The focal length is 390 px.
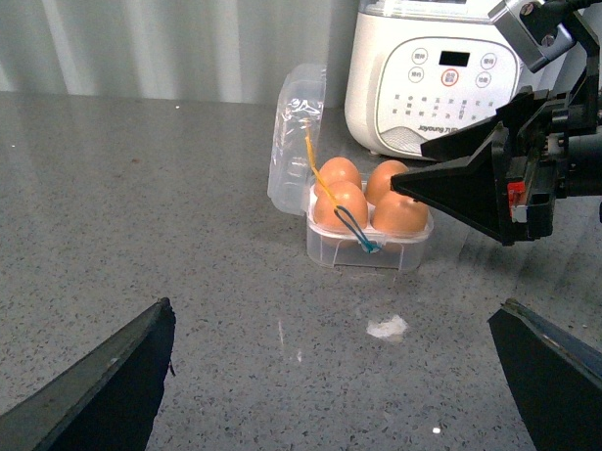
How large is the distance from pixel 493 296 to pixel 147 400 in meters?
0.28

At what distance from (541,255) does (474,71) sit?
217mm

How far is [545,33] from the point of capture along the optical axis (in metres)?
0.21

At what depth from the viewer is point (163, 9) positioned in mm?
664

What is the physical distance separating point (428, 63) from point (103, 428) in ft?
1.51

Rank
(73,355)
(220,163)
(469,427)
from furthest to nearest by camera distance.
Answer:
(220,163) → (73,355) → (469,427)

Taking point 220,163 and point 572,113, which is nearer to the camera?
point 572,113

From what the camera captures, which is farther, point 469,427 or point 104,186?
point 104,186

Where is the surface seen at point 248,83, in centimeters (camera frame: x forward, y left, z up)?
(72.7, 9.8, 26.3)

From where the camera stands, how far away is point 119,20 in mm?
672

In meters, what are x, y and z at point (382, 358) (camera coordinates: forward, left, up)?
(0.243, -0.051, -0.083)

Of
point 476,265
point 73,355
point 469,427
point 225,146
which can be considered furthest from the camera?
point 225,146

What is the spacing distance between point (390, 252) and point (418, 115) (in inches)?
8.93

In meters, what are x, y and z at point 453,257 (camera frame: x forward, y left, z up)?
(0.344, -0.134, -0.029)

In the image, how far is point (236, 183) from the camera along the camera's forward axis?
1.479 ft

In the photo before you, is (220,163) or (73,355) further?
(220,163)

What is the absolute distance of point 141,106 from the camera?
715 millimetres

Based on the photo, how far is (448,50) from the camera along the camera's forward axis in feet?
1.40

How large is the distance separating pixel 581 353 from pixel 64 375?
10.0 cm

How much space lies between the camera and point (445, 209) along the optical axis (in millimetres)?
268

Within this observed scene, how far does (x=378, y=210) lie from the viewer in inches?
12.16

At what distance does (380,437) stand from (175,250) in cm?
21.6

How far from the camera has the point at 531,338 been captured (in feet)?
0.28
